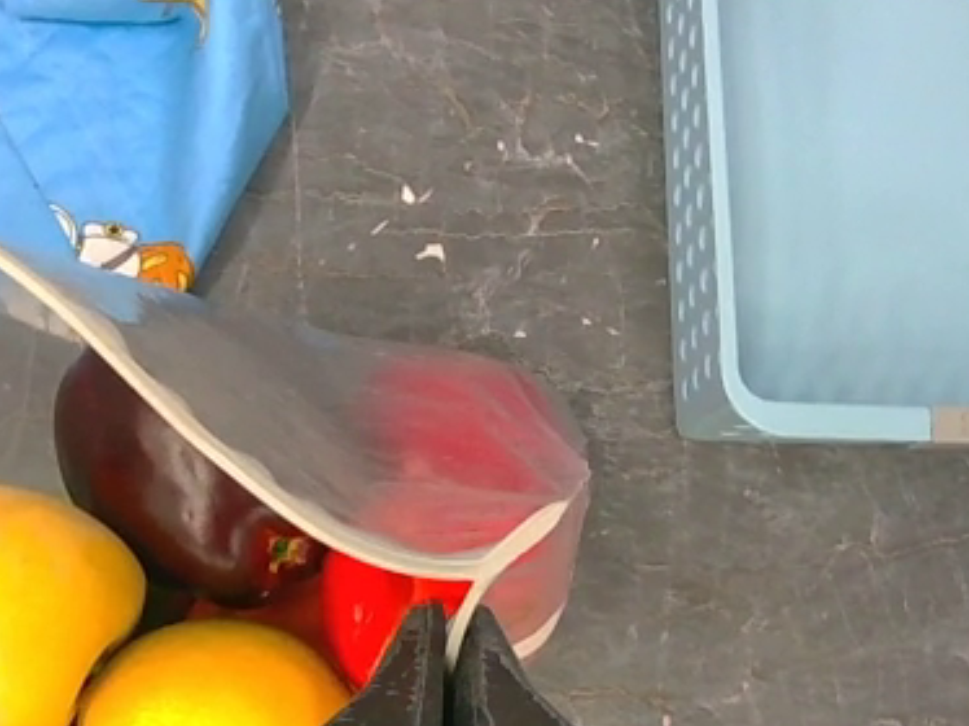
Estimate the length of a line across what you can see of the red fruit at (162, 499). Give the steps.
Physical size ≈ 6.9 cm
Edge pixels: (56, 408), (272, 593)
Size in pixels = √((272 − 56)² + (593 − 408)²) = 284 px
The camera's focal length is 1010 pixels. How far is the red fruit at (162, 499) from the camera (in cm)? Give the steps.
Distance from the camera = focal length × physical size ÷ size in pixels = 1010 × 6.9 ÷ 284 = 24.5 cm
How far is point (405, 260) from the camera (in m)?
0.39
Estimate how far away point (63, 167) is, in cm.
38.0
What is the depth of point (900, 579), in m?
0.39
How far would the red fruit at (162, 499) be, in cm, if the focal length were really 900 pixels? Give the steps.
Distance from the camera = focal length × physical size ÷ size in pixels = 900 × 6.9 ÷ 284 = 21.9 cm
